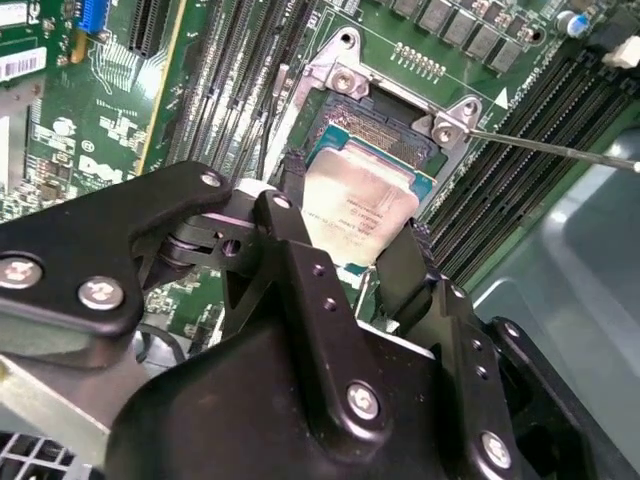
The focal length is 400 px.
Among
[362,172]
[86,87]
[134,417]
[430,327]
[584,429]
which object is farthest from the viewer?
[86,87]

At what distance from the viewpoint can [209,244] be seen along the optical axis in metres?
0.10

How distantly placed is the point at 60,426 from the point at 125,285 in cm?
2.2

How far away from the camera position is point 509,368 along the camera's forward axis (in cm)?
10.4

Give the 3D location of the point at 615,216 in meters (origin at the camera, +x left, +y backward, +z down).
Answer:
(-0.118, -0.156, -0.009)

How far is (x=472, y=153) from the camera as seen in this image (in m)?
0.17

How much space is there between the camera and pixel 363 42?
146 mm

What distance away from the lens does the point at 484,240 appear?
0.19 meters

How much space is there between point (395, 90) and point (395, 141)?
22 millimetres

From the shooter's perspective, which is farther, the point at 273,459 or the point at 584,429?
the point at 584,429

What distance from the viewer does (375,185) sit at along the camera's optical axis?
0.462 ft

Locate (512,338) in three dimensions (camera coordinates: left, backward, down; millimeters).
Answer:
(-54, -109, 28)

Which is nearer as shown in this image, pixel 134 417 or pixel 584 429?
pixel 134 417

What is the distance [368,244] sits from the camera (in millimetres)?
155

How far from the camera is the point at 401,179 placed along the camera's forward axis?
0.14 m

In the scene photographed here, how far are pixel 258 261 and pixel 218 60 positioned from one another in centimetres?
8.7

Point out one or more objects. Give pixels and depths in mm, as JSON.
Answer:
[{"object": "cpu", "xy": [365, 200], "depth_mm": 144}]
